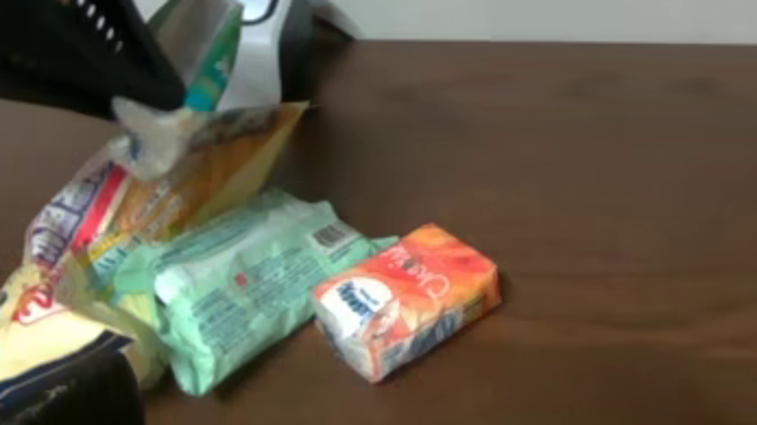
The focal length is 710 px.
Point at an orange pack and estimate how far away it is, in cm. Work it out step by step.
Pixel: (400, 299)
Opposite edges: (332, 342), (480, 255)
Apparent size = √((480 - 332)² + (342 - 255)²) = 172 px
Physical size ≈ 7.5 cm
Distance = focal length × physical size / apparent size = 710 × 7.5 / 172 = 31.0 cm
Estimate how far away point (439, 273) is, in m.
0.31
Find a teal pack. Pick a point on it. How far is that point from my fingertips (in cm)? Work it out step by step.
Where the fingertips would meet: pixel (483, 411), depth ≈ 9.5 cm
Teal pack: pixel (232, 277), depth ≈ 30.7 cm
Ahead = object depth - fingertip depth = 30.7 - 9.5 = 21.2 cm
Right of the fingertips ≈ -10.9 cm
Down from the fingertips ≈ 2.0 cm
Distance = √(ahead² + right² + down²) = √(21.2² + (-10.9)² + 2.0²) = 23.9 cm
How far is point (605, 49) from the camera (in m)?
0.59
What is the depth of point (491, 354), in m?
0.31
